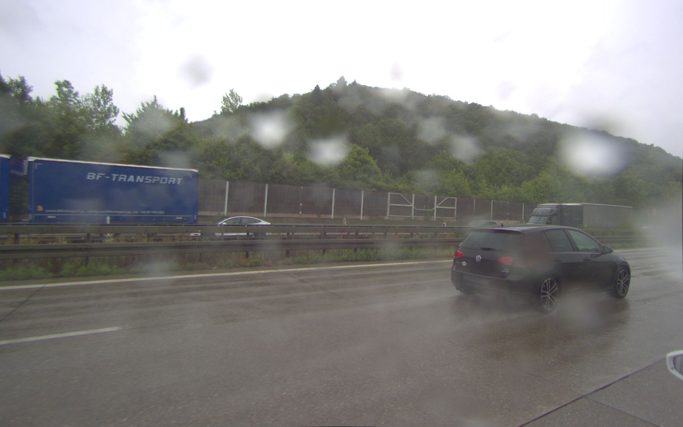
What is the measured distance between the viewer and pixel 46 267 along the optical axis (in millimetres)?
7889

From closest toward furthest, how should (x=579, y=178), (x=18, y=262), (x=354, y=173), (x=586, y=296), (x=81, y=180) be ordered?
1. (x=586, y=296)
2. (x=18, y=262)
3. (x=81, y=180)
4. (x=354, y=173)
5. (x=579, y=178)

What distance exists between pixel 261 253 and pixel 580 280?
871 centimetres

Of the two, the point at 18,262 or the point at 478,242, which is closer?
the point at 478,242

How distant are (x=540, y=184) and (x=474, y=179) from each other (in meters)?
11.5

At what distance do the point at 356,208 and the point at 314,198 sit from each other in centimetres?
566

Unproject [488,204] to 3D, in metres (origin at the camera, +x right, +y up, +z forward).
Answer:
(22.35, 1.69, 54.39)

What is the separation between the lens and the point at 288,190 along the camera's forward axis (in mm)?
37916

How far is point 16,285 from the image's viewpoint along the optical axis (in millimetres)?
7430

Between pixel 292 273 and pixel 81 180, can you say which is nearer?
pixel 292 273

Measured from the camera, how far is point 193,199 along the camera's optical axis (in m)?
21.3

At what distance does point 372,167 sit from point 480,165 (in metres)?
30.0

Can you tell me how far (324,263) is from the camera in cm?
1032

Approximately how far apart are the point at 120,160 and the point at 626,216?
40.2 meters

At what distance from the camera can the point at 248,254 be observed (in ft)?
34.7

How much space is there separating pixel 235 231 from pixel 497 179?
62.5 metres

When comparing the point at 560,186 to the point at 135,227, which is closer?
the point at 135,227

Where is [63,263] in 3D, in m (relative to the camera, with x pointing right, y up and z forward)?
(-6.39, -1.04, 7.99)

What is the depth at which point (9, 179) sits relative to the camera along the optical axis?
17.0 metres

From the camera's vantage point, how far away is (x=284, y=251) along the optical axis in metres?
11.4

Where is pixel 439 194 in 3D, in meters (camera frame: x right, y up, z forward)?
(13.45, 2.99, 49.33)

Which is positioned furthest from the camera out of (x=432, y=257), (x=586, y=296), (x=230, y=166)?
(x=230, y=166)

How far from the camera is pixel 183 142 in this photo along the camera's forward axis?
3296 centimetres
